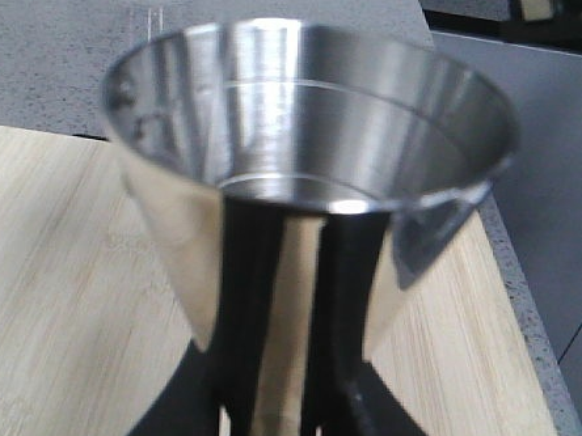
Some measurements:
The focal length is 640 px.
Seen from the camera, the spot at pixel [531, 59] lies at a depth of 29.5 inches.
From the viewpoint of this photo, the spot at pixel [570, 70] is 29.7 inches away.
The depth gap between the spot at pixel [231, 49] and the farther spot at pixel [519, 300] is 6.5 inches.
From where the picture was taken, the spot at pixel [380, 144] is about 4.7 inches away.
